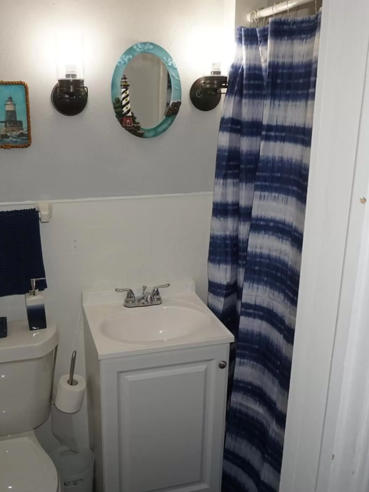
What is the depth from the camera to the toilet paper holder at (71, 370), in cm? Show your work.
Opposite edges: (74, 350), (69, 385)
Real size across the view ≈ 14.1 cm
Size in the image = √((74 − 69)² + (385 − 350)²) = 35 px
Focal length ≈ 490 px
Distance from the camera = focal length × real size ÷ size in the image = 490 × 14.1 ÷ 35 = 197.4 cm
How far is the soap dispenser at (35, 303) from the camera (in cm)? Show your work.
Opposite edges: (35, 278), (36, 330)
Real size across the view ≈ 20.7 cm
Size in the image = √((36 − 35)² + (330 − 278)²) = 52 px
Distance from the camera = focal length × real size ÷ size in the image = 490 × 20.7 ÷ 52 = 195.1 cm
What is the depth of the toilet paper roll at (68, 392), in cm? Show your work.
Opposite edges: (68, 374), (68, 413)
Real size across the view ≈ 15.6 cm
Size in the image = 413 − 374 = 39 px
Distance from the camera = focal length × real size ÷ size in the image = 490 × 15.6 ÷ 39 = 196.0 cm
